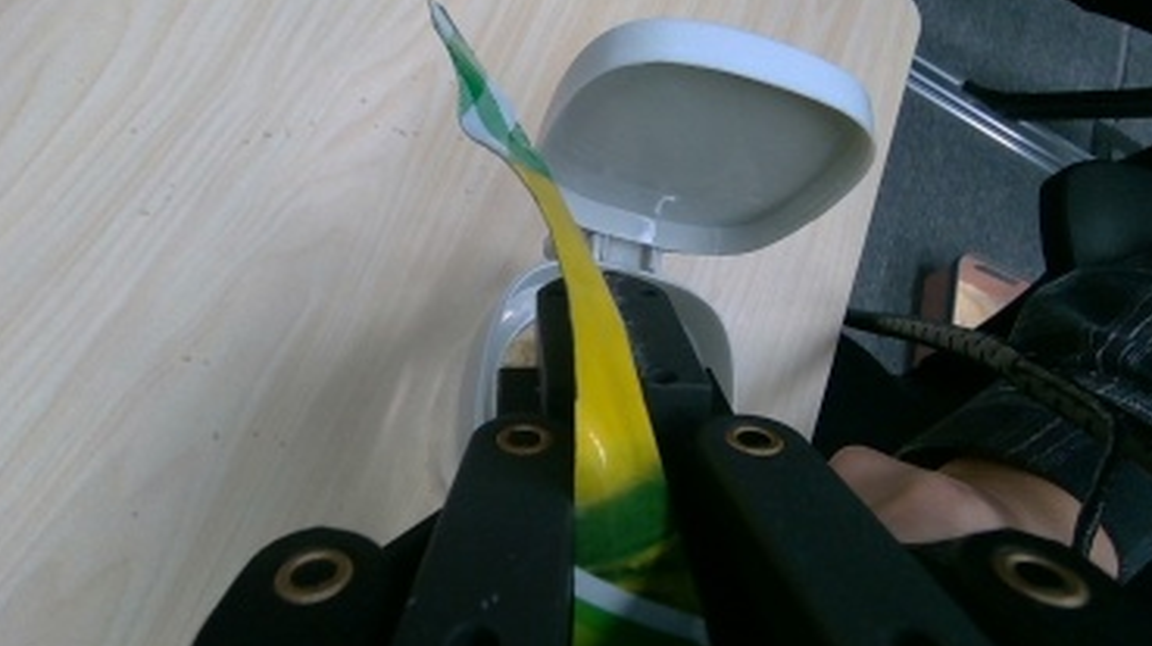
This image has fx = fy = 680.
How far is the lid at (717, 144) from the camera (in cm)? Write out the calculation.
True size: about 7.4 cm
Opposite edges: (552, 98), (853, 182)
Size in the image = sqrt((853 - 552)^2 + (182 - 98)^2) = 313 px
Depth = focal length * true size / size in the image = 680 * 7.4 / 313 = 16.1 cm
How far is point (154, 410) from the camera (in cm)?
25.3
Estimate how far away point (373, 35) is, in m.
0.322
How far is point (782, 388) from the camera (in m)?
0.318
